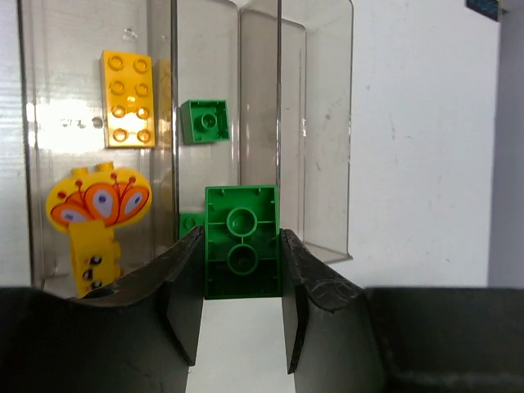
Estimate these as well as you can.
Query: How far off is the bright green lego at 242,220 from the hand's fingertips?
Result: 10 millimetres
